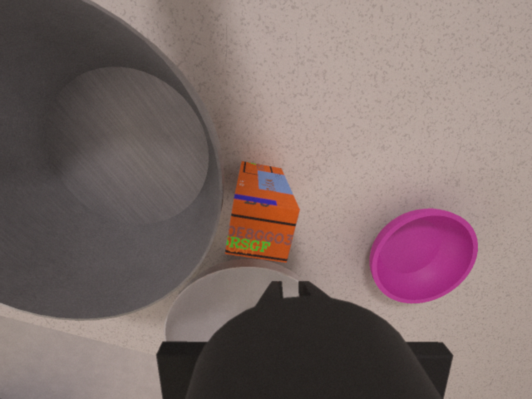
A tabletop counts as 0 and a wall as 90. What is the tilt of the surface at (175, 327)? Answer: 68 deg
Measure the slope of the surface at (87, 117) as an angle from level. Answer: 0 deg
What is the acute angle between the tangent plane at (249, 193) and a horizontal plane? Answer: 90 deg
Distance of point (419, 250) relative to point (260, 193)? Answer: 20.3 cm
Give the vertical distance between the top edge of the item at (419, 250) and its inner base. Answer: 2.4 cm
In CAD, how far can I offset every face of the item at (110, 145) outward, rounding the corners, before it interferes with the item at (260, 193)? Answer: 0.6 cm
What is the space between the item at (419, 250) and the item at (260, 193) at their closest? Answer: 9.7 cm
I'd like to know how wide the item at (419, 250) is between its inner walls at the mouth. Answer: 9.0 cm
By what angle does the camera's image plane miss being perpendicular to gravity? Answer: 20 deg
